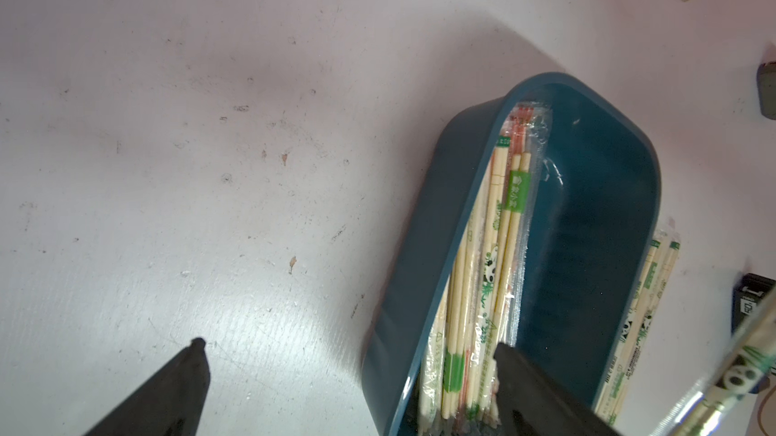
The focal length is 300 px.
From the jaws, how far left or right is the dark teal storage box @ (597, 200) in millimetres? right: 202
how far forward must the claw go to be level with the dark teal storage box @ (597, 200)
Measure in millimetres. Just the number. 153
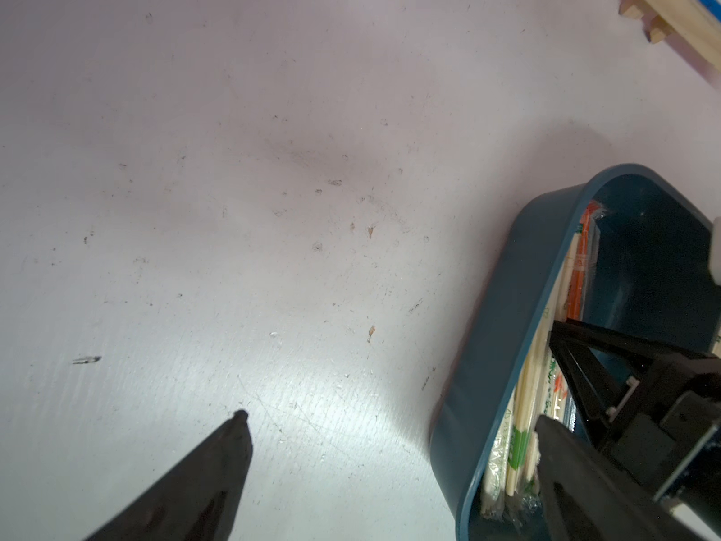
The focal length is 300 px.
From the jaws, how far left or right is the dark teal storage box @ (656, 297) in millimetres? right: 224
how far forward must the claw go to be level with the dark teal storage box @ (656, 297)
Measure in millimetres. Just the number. 152
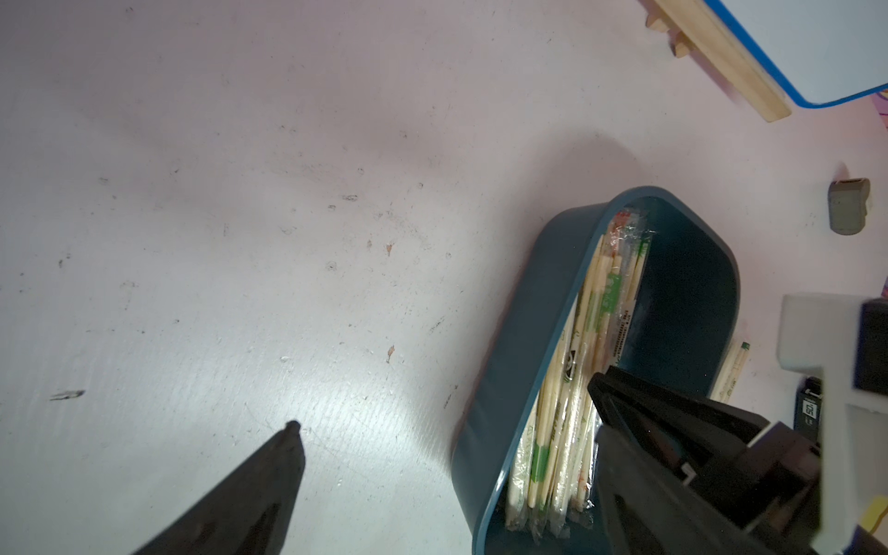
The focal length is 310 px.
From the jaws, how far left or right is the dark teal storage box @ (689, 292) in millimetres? right: 201
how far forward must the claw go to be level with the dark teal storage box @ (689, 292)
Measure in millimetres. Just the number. 159
